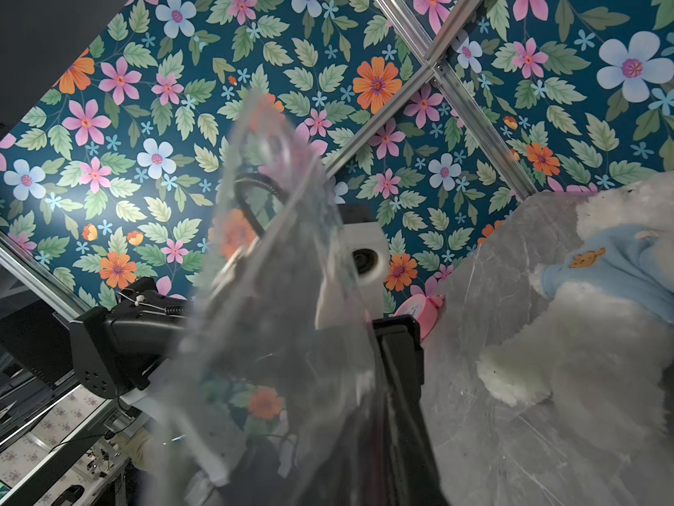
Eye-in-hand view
Question: Where along the depth axis is the blue shirt at column 626, row 292, counting from the camera, in millimetres? Just the number.
Answer: 236

Question: Depth of the spot at column 381, row 208 from the viewer, in millimetres? Just the number.
Answer: 731

Question: closer one? the spot at column 583, row 155 / the spot at column 652, row 281
Answer: spot at column 652, row 281

Question: Estimate how far from the lens the spot at column 242, row 99 is. [millimetres] Just the number.
Answer: 688

Question: How far is the spot at column 332, row 46 from the spot at column 652, row 281, in millimetres? Just the number.
Answer: 699

Question: Depth of the spot at column 136, row 372 from the viewer, in millimetres? Just the number.
Answer: 367

